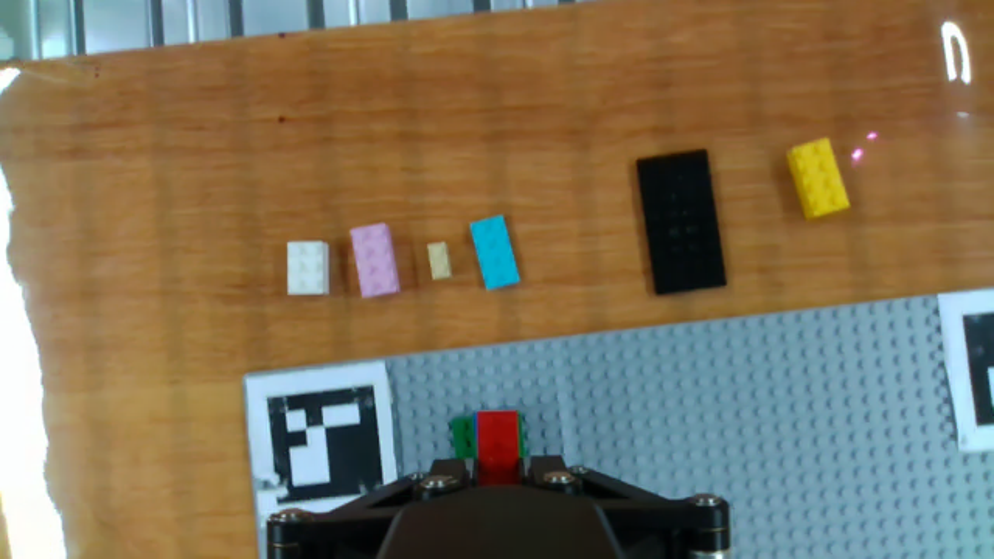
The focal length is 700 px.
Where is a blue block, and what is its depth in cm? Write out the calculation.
Pixel: (491, 239)
Opposite edges: (486, 220), (503, 286)
Apparent size = sqrt((503 - 486)^2 + (286 - 220)^2) = 68 px
Actual size ≈ 3.2 cm
Distance from the camera = focal length * actual size / apparent size = 700 * 3.2 / 68 = 32.9 cm
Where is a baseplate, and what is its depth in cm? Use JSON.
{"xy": [774, 410], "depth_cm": 31.6}
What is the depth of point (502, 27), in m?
0.334
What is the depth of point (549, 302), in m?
0.326
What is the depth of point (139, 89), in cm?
34.1
